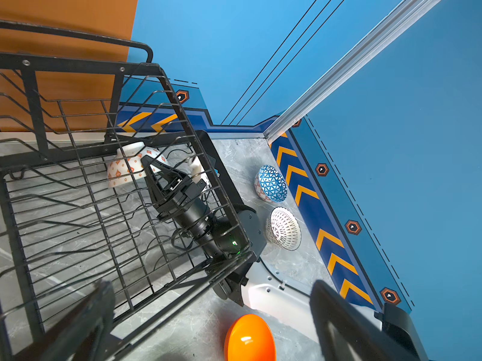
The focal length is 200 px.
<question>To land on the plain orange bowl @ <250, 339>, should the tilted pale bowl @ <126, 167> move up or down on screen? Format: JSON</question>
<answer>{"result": "down"}</answer>
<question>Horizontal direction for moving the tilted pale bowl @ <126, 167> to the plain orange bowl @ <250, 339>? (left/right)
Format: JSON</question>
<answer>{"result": "right"}</answer>
